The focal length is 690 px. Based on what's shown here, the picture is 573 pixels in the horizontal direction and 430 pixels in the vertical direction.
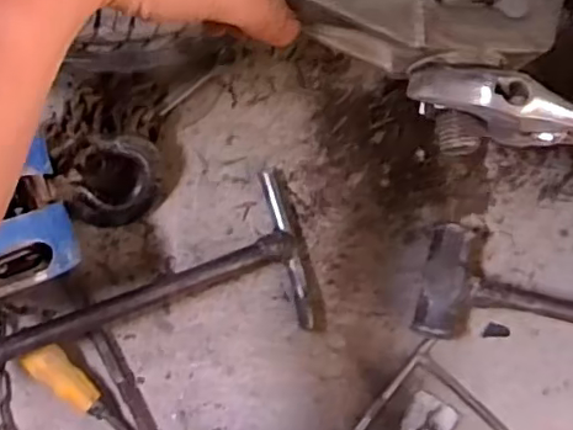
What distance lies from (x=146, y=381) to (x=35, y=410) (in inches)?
4.14

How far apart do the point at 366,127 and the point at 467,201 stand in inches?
4.99

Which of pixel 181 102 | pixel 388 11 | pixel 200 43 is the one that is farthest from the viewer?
pixel 181 102

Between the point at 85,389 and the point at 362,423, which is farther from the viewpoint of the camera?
the point at 362,423

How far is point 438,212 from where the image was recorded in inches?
28.01

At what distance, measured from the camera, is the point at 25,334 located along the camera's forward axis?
0.582 meters

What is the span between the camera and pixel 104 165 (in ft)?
2.077

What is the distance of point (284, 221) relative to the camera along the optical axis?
668 mm

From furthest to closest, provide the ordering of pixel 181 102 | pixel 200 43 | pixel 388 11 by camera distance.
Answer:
pixel 181 102, pixel 200 43, pixel 388 11

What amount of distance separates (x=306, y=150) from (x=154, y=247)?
177 millimetres

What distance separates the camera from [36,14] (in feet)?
0.767

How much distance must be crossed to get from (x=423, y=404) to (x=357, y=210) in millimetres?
201

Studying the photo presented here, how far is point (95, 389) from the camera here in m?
0.619

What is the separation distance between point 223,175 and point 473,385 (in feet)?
1.076

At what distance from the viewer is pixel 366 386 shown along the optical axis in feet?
2.245

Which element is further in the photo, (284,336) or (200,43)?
(284,336)

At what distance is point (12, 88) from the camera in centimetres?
23.9

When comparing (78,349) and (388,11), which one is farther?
(78,349)

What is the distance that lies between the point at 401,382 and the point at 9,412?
37.5 cm

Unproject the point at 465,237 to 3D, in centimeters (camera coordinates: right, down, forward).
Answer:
(16.6, 2.1, 66.4)

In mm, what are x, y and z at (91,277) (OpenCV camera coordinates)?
(-186, 60, 642)

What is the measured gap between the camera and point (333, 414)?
0.679 meters

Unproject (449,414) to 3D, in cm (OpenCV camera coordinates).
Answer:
(16.0, 19.8, 69.6)
